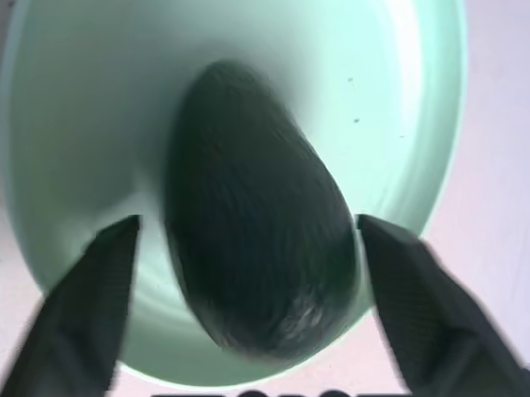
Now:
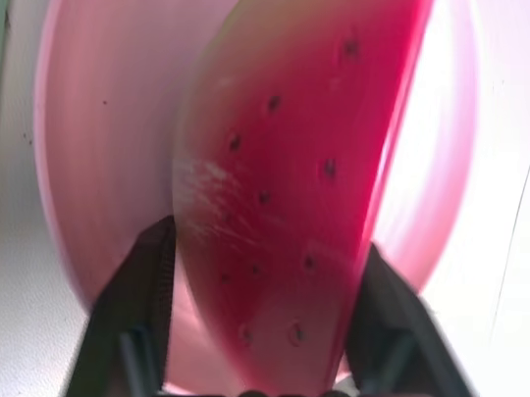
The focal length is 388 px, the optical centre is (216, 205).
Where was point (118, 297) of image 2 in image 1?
on the gripper
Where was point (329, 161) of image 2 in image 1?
moved
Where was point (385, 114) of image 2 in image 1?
moved
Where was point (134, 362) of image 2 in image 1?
on the gripper
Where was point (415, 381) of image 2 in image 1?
on the gripper
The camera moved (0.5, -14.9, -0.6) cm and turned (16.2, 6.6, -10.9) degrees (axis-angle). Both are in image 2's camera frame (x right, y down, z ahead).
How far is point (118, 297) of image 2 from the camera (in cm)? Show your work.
In image 1: it moves with the camera, so can't triangulate
Depth by eye ≈ 8.6 cm
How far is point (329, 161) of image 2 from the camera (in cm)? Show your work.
In image 1: it moved, so can't triangulate
Depth by eye ≈ 8.1 cm
